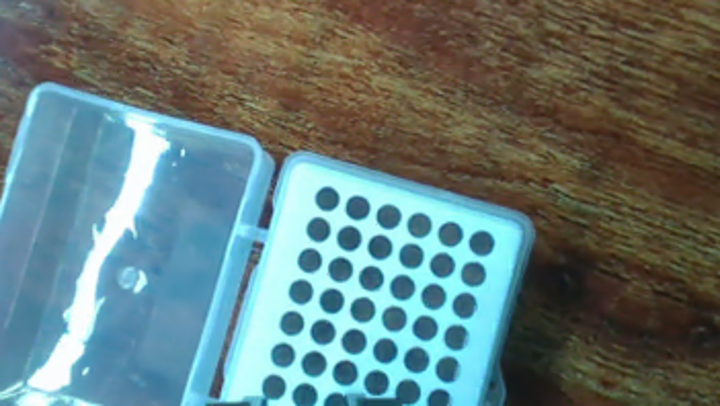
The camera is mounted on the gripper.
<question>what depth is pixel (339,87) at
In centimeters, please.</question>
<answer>36.1</answer>
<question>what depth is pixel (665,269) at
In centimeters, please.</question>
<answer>36.3</answer>
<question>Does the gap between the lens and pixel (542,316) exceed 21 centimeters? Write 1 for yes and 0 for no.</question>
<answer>1</answer>
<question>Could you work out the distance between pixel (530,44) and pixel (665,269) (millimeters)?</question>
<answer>101</answer>
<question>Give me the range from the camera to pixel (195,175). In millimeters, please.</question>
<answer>355</answer>
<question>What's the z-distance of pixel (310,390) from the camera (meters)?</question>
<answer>0.299</answer>
